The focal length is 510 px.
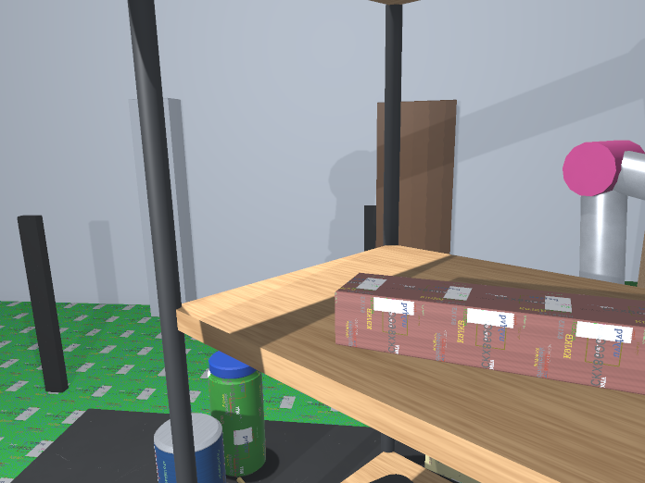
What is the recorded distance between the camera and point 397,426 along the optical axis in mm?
251

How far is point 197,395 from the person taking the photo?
2.625 meters

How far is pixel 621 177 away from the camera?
1.808 feet

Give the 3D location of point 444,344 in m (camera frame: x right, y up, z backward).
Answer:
(0.070, -0.060, -0.296)

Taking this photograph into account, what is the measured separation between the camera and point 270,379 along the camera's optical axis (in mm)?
2787

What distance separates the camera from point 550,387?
269 millimetres

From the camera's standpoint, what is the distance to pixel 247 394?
609 mm

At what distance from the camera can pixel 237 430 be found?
2.012 ft

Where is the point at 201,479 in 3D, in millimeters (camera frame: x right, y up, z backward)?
(-128, -253, -526)

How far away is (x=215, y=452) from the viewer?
535mm

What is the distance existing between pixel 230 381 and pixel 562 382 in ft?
1.365

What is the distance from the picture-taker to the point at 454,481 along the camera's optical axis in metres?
0.625

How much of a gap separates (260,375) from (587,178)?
44.1cm

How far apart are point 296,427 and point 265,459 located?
0.300 feet

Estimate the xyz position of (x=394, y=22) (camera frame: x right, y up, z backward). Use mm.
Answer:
(75, 229, -542)
